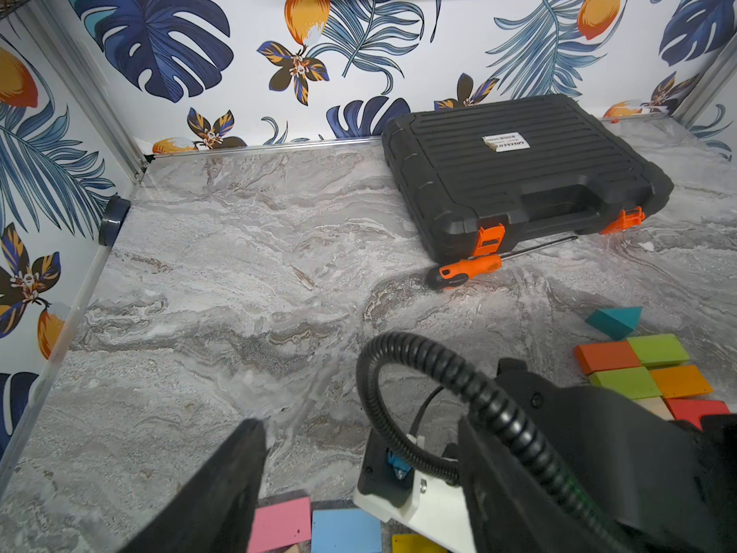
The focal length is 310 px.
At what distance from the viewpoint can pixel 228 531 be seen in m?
0.08

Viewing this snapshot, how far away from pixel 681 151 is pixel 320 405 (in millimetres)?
797

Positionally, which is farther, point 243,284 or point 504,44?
point 504,44

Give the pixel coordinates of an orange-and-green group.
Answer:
[645, 368]

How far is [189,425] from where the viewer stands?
333 millimetres

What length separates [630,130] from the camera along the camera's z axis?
641 millimetres

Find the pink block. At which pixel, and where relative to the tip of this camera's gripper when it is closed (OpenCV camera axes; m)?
(281, 524), offset (-0.076, 0.160, 0.186)

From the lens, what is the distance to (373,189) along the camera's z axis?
0.54 metres

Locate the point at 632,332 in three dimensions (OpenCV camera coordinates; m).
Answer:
(0.329, 0.065, 0.395)

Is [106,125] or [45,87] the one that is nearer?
[45,87]

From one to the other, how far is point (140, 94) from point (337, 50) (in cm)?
36.4

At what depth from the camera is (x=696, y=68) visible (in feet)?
2.12

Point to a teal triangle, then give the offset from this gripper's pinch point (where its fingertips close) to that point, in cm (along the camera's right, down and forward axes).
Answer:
(615,321), offset (29.6, 0.3, 27.9)

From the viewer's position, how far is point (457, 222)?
39.4 cm

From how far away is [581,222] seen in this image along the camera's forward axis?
44.2cm

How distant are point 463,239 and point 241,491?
1.203ft

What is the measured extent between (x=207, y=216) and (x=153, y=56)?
0.27 metres

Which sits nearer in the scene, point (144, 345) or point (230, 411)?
point (230, 411)

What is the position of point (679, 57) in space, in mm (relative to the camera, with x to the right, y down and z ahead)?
(641, -422, 628)

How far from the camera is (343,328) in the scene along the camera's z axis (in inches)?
15.56
